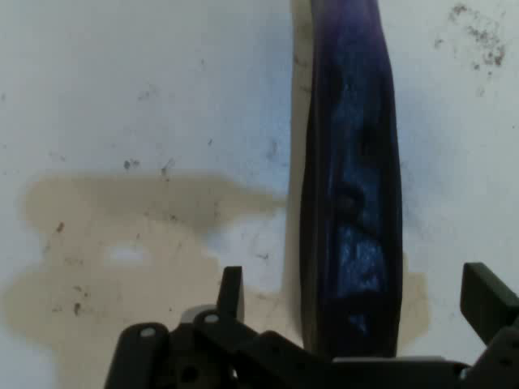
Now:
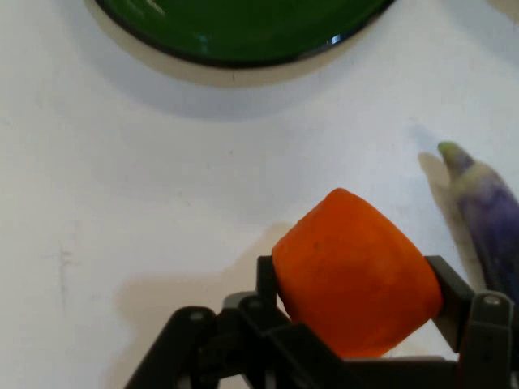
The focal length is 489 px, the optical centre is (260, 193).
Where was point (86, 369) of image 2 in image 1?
out of view
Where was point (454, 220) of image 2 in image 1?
[304, 29]
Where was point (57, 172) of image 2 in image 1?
out of view
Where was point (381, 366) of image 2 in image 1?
on the gripper
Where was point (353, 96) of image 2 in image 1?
out of view
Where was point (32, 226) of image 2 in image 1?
out of view
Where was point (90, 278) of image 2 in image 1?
out of view
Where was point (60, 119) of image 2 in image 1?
out of view
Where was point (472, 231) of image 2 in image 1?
[314, 36]
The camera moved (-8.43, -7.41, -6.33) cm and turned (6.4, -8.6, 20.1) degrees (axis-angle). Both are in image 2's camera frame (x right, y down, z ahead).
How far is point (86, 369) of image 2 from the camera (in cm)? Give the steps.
Same point in image 1: out of view, so can't triangulate
Depth: about 29.9 cm
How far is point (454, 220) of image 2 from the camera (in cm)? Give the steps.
Same point in image 1: (304, 29)
Lens distortion: small
Without the rotation = (304, 29) rotated by (-6.4, 8.6, -20.1) degrees = (326, 67)
Disparity in y = 67 - 220 = -153 px
Pixels from centre = 67 - 193 = -126 px
Depth = (focal length * move down - pixels from centre * move ahead) / disparity = (489 * (-7.41) - (-126) * (-6.33)) / (-153) = (-3623.49 - 797.58) / (-153) = -4421.07 / (-153) = 28.9 cm
